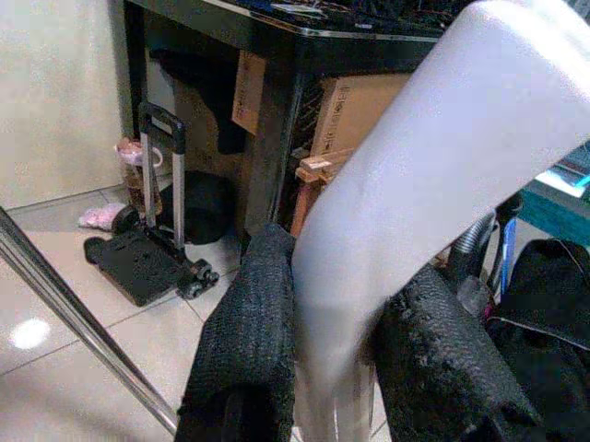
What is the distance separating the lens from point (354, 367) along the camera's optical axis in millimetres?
76

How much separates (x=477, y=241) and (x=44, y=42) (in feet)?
3.702

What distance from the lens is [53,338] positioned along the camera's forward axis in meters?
0.790

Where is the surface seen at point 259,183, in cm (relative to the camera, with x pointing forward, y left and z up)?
(72.9, 7.2, 6.4)

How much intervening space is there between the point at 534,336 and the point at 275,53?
644 mm

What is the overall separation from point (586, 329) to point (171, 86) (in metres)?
1.217

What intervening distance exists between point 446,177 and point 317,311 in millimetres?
34

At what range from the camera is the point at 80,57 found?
1002 millimetres

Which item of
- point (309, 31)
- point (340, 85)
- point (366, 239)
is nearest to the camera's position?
point (366, 239)

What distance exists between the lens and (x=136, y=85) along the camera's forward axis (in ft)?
3.402

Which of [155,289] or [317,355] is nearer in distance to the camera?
[317,355]

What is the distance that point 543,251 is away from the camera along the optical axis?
0.789m

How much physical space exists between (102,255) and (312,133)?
62.9cm

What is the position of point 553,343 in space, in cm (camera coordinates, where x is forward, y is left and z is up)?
(61.6, -43.0, -21.3)

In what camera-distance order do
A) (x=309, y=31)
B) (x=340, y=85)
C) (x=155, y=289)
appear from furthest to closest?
1. (x=155, y=289)
2. (x=340, y=85)
3. (x=309, y=31)

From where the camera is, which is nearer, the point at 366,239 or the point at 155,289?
the point at 366,239

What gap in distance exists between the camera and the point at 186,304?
35.98 inches

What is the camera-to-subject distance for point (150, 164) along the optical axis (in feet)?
2.935

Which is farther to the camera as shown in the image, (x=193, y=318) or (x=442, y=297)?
(x=193, y=318)

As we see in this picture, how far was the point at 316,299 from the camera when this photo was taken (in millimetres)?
71

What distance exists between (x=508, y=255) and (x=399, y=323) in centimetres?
82.9

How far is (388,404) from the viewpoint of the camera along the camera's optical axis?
0.227ft

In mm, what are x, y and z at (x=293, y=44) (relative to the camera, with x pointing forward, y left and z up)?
(561, 4, 261)
